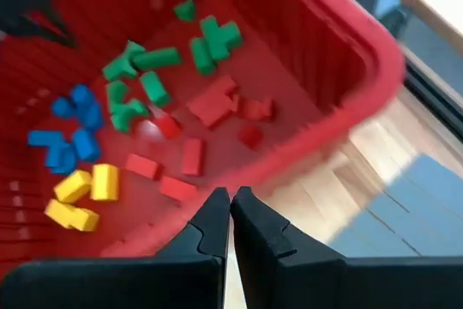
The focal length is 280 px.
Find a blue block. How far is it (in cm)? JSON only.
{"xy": [83, 137], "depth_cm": 54.3}
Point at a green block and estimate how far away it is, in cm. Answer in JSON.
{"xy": [157, 94], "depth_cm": 50.7}
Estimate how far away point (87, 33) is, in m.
0.499
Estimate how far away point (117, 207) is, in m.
0.503
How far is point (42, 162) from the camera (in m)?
0.586
